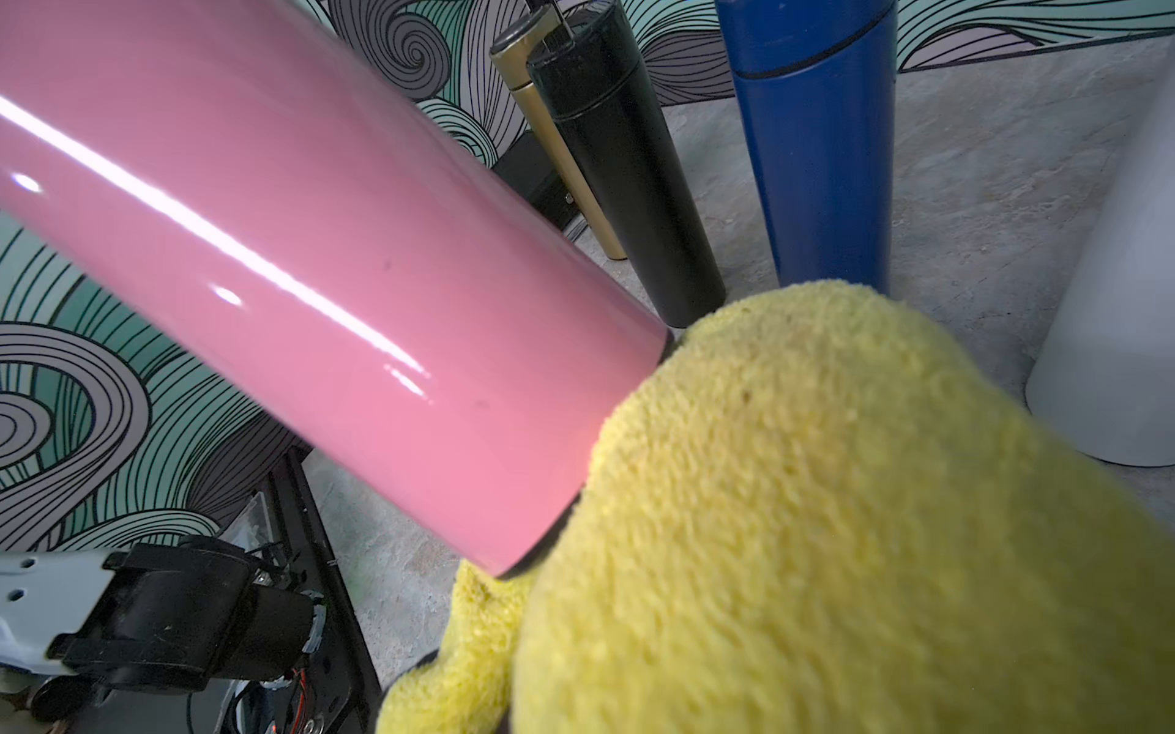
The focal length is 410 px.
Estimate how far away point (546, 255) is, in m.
0.07
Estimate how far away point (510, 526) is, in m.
0.07
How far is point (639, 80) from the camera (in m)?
0.24
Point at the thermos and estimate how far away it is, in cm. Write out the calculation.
Location: (356, 304)
Endpoints: (203, 361), (402, 97)
Apparent size = √((402 − 203)² + (361 − 97)²) = 331 px
Actual size ≈ 5.3 cm
Distance from the camera = focal length × actual size ÷ apparent size = 410 × 5.3 ÷ 331 = 6.6 cm
